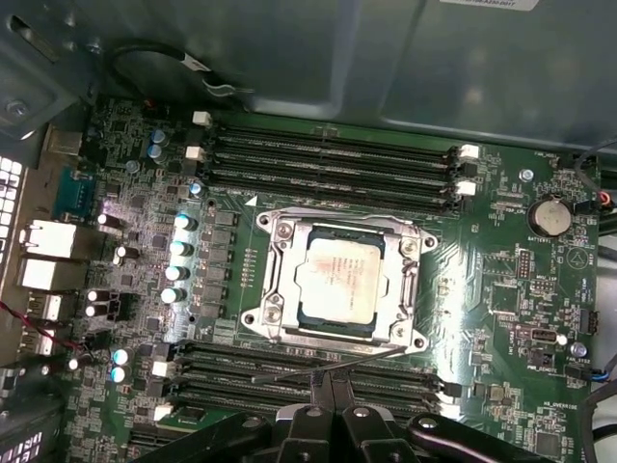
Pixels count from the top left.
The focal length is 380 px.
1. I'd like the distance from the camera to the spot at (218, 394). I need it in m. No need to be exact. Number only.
0.21
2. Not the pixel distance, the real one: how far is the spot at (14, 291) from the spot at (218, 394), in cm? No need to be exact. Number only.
12
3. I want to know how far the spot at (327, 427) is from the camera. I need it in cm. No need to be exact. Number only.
10
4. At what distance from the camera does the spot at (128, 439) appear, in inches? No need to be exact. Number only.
8
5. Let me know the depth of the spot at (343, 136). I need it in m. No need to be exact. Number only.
0.23
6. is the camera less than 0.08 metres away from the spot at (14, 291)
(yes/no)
no
